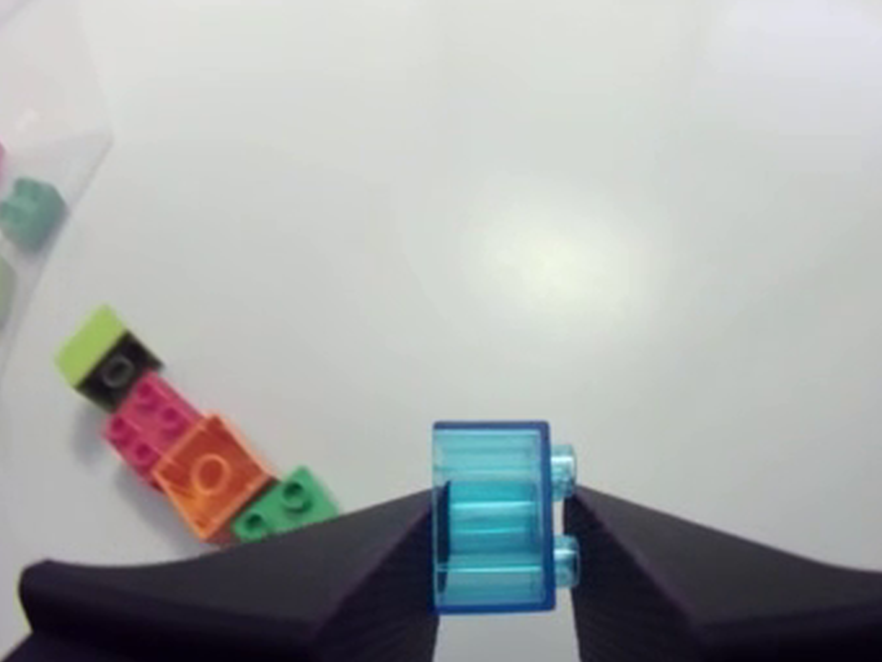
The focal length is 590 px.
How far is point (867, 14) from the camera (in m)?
0.357
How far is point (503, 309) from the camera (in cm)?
22.1
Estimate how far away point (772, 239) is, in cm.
23.9
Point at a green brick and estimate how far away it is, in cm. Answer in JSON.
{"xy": [285, 505], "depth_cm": 16.3}
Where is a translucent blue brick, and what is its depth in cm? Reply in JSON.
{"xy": [490, 518], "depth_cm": 9.5}
